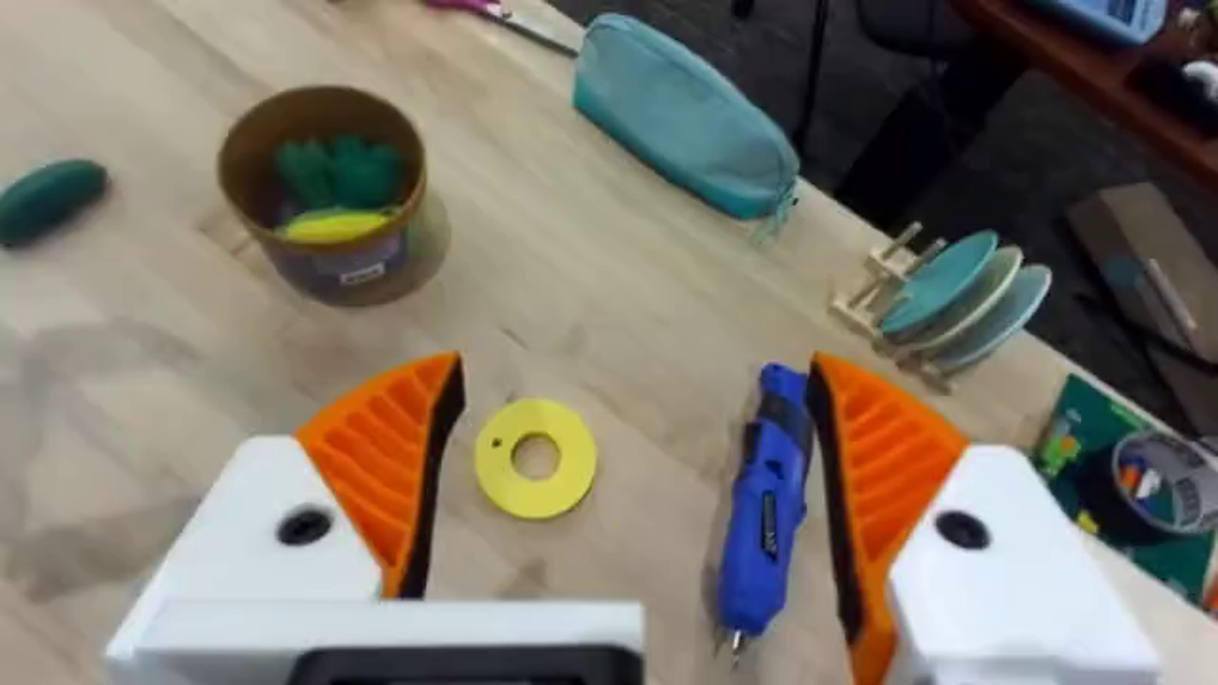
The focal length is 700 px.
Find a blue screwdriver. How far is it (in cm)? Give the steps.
Location: (767, 488)
Opposite edges: (730, 511), (800, 522)
Apparent span = √((800 − 730)² + (522 − 511)²) = 71 px
Real span ≈ 5.0 cm
Depth = focal length × real span / apparent span = 700 × 5.0 / 71 = 49.3 cm
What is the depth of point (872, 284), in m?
0.640
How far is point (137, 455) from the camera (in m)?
0.476
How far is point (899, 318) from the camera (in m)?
0.586
